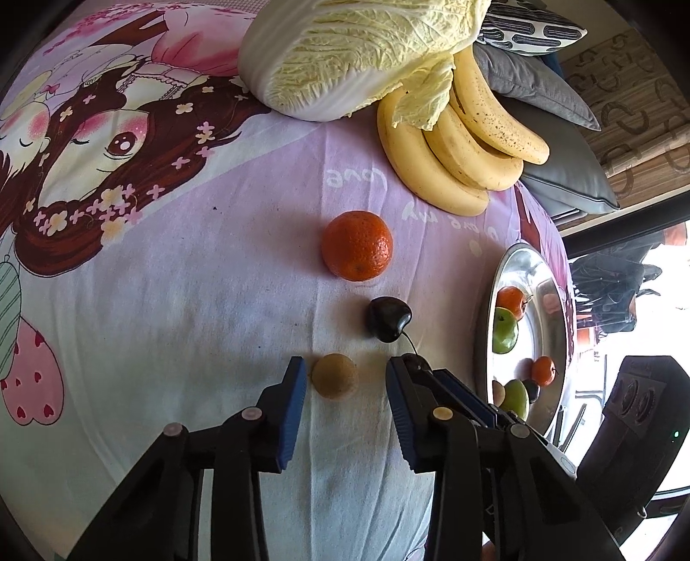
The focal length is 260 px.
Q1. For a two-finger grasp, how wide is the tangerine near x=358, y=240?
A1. Around 3.9 centimetres

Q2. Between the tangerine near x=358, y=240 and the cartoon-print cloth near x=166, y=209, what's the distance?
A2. Around 10.4 centimetres

